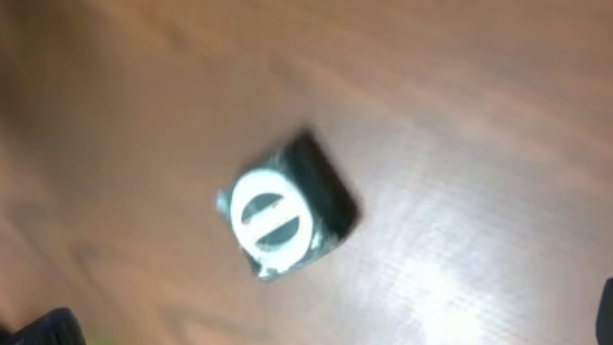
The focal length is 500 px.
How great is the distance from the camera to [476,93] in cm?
24.4

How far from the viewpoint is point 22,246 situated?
0.506 m

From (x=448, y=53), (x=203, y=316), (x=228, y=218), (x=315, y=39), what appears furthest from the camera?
(x=203, y=316)

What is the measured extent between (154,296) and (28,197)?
0.542 ft

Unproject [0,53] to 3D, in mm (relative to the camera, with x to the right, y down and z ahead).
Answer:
(-264, -103, 437)

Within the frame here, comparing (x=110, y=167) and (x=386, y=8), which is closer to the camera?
(x=386, y=8)

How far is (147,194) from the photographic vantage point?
38.8 centimetres

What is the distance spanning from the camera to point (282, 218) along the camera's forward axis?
0.295 m

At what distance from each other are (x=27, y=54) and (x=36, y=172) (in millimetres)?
105

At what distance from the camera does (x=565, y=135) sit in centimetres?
22.8

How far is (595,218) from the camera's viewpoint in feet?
0.760

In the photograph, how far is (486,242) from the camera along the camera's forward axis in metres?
0.262

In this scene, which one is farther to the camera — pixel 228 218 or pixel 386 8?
pixel 228 218

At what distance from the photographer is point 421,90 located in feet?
0.843

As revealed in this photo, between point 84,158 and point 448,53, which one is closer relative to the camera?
point 448,53

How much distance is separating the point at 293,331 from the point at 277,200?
0.109m

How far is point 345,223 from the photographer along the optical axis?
301 mm

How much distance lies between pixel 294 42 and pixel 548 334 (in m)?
0.209

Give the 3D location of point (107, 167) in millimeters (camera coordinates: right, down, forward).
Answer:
(-157, -4, 405)

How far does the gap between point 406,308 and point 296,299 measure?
3.09 inches

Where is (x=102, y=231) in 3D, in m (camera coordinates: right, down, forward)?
(-0.171, 0.049, 0.432)

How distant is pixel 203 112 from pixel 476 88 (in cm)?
17.9

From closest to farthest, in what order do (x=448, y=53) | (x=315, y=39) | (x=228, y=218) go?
1. (x=448, y=53)
2. (x=315, y=39)
3. (x=228, y=218)
